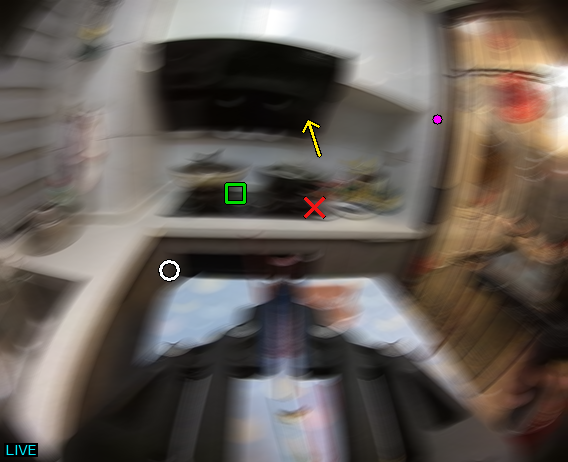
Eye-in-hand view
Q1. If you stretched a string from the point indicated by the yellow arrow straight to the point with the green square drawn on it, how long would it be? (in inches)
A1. about 23.1 inches

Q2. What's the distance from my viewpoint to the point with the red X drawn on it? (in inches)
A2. about 43.1 inches

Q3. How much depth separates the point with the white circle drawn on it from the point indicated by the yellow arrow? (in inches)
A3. about 11.1 inches

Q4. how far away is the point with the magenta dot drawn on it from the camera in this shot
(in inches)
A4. about 33.5 inches

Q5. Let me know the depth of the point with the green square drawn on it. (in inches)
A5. about 47.4 inches

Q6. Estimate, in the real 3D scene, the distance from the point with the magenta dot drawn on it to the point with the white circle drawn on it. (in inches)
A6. about 60.4 inches

